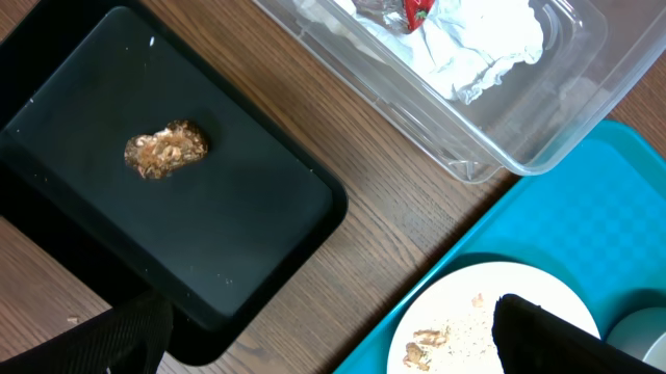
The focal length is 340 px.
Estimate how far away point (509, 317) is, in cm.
8.8
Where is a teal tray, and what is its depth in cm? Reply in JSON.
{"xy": [574, 223], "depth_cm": 31.0}
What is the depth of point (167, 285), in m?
0.297
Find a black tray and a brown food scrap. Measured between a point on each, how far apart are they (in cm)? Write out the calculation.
Black tray: at (206, 234), depth: about 29.7 cm
Brown food scrap: at (160, 152), depth: about 27.2 cm
Difference in the image plane: about 7.5 cm
Depth difference = 29.7 - 27.2 = 2.5 cm
Total distance = sqrt(difference in the image plane^2 + depth difference^2) = sqrt(7.5^2 + 2.5^2) = 7.9 cm
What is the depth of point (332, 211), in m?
0.300
